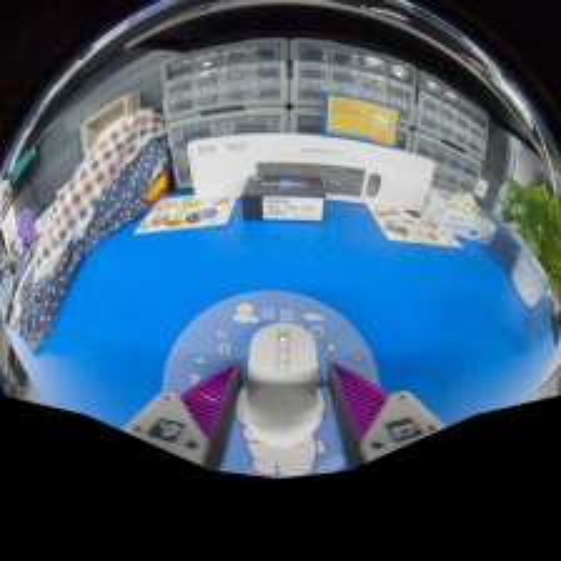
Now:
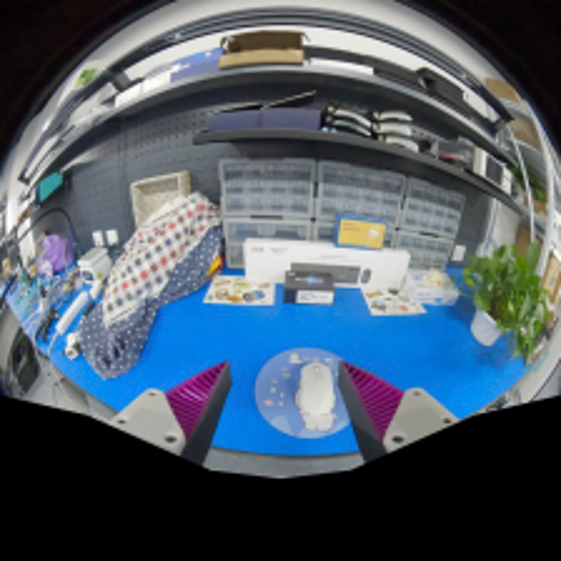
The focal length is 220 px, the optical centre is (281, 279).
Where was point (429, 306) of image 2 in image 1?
[462, 239]
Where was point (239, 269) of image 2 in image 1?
[191, 187]
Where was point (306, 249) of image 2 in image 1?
[278, 140]
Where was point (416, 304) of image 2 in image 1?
[447, 233]
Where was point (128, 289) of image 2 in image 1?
[53, 233]
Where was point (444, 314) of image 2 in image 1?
[480, 253]
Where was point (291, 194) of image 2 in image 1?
[255, 77]
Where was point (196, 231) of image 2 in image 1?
[136, 148]
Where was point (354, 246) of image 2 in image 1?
[352, 137]
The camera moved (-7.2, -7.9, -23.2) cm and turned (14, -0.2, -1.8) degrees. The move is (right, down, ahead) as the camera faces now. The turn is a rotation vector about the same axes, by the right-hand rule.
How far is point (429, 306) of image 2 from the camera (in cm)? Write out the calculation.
Same point in image 1: (462, 239)
Lens distortion: too large to triangulate
Estimated depth ≈ 61.5 cm
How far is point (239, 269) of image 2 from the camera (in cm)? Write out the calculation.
Same point in image 1: (191, 187)
Lens distortion: too large to triangulate
Estimated depth ≈ 77.9 cm
